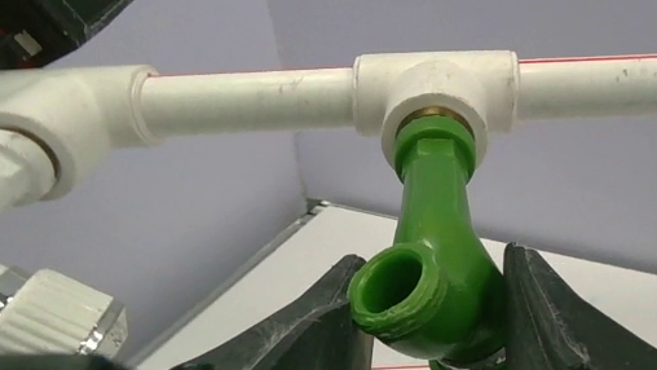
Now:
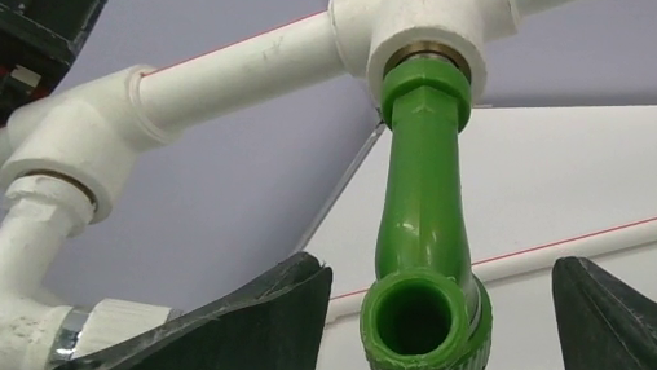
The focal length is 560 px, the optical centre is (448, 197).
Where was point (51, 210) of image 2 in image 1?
[15, 168]
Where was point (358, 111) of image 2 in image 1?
[291, 198]
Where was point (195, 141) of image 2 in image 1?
[121, 177]
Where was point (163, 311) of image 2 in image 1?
[104, 298]
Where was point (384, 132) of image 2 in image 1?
[311, 222]
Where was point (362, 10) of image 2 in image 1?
[384, 75]
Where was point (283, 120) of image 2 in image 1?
[216, 183]
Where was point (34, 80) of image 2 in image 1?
[33, 49]
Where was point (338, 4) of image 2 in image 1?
[364, 64]
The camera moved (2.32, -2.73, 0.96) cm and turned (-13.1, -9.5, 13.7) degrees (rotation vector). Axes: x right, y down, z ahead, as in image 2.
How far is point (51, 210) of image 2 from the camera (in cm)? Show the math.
Same point in image 1: (15, 168)
Lens distortion: small
With the camera's turn undone = (15, 168) rotated by (13.1, 9.5, -13.7) degrees = (132, 133)
Shift in x = 132 − 51 = 81 px
Pixels from centre = 132 − 448 = -316 px
Depth = (focal length × move right − pixels from centre × move ahead) / shift = (560 × 2.32 − (-316) × 0.96) / 81 = (1299.2 − (-303.36)) / 81 = 1602.56 / 81 = 19.8 cm
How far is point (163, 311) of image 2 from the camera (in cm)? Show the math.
Same point in image 1: (104, 298)
Lens distortion: small
With the camera's turn undone = (104, 298) rotated by (13.1, 9.5, -13.7) degrees = (243, 227)
Shift in y = 227 − 311 = -84 px
Pixels from centre = 227 − 197 = 30 px
Depth = (focal length × move down − pixels from centre × move ahead) / shift = (560 × (-2.73) − 30 × 0.96) / (-84) = (-1528.8 − 28.8) / (-84) = -1557.6 / (-84) = 18.5 cm
